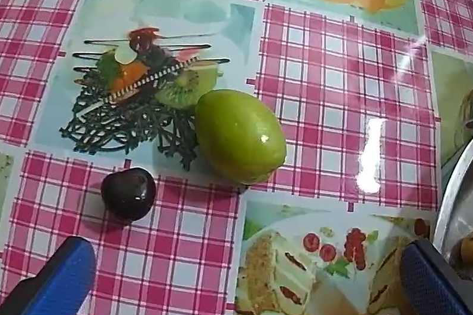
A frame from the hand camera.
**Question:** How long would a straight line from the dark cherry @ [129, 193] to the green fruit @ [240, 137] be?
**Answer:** ~5.9 centimetres

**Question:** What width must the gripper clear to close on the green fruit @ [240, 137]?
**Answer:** ~5.1 centimetres

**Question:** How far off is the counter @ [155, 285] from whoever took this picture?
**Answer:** ~17.0 centimetres

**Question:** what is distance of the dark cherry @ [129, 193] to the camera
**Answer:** ~16.6 centimetres

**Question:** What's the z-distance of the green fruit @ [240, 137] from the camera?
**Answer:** ~16.7 centimetres

